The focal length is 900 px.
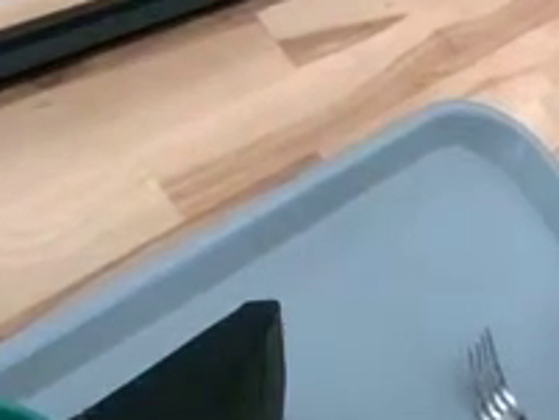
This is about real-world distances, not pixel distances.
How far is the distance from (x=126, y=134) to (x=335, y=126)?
12.4cm

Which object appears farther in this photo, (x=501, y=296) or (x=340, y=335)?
(x=501, y=296)

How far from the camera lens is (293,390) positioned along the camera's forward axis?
42.7 centimetres

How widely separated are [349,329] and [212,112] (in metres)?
0.135

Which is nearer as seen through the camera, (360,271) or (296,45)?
(360,271)

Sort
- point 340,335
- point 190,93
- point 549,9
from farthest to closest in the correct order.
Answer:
point 549,9 → point 190,93 → point 340,335

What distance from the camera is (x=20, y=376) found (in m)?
0.373

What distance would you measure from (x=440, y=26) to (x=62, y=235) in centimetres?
30.3

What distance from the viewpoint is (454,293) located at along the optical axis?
49.5cm

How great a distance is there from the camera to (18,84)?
44.2 cm

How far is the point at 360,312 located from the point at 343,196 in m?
0.065

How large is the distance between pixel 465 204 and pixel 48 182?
23.9 centimetres

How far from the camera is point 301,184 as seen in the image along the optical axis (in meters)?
0.461

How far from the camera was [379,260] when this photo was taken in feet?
1.585

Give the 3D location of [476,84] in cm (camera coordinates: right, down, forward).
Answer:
(13.2, -8.3, 58.5)

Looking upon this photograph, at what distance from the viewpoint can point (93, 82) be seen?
46.1cm

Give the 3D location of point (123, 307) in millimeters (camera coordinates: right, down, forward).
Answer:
(-65, 42, 400)

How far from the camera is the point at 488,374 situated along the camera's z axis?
1.563ft

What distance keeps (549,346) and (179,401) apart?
46.2 centimetres

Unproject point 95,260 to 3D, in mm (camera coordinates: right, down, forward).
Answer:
(-81, 22, 419)

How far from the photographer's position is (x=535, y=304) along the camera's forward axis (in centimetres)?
51.7

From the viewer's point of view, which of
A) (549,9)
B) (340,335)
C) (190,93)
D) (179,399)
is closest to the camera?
(179,399)

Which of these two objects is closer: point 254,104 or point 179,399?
point 179,399
